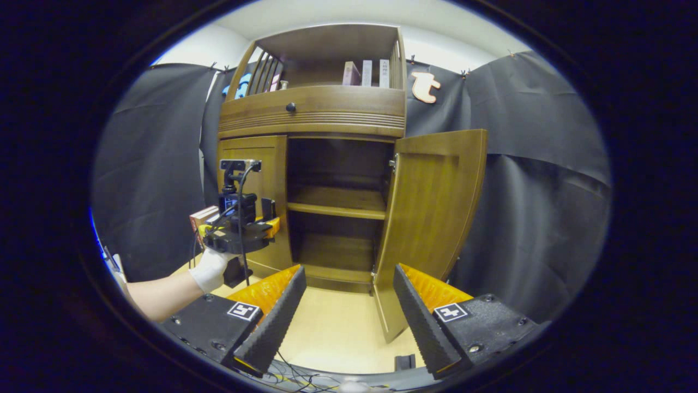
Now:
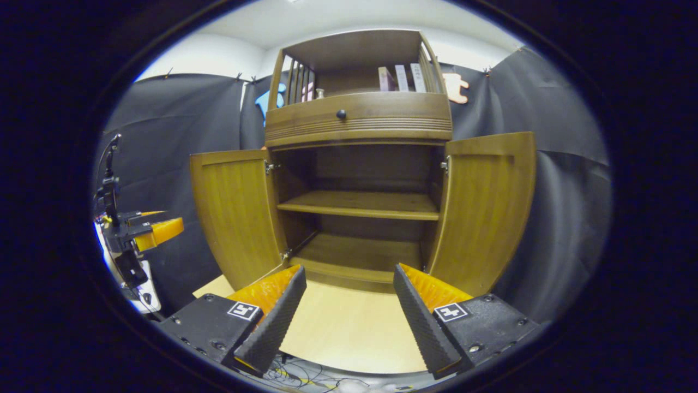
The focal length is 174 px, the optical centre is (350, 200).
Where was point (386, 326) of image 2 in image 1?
[337, 324]
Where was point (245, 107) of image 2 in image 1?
[211, 97]
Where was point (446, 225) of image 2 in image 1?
[391, 224]
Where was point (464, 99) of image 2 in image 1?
[433, 99]
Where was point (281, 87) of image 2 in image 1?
[247, 78]
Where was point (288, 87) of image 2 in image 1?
[252, 78]
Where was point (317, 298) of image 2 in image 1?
hidden
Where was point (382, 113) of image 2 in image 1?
[333, 107]
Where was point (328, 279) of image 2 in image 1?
hidden
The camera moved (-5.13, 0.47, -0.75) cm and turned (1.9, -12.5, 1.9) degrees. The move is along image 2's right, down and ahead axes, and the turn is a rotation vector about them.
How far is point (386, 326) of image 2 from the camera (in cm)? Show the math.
Match in image 1: (337, 324)
Lens distortion: too large to triangulate
Depth by eye ~ 41.2 cm
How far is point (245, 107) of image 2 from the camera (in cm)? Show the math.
Match in image 1: (211, 97)
Lens distortion: too large to triangulate
Depth by eye ~ 91.9 cm
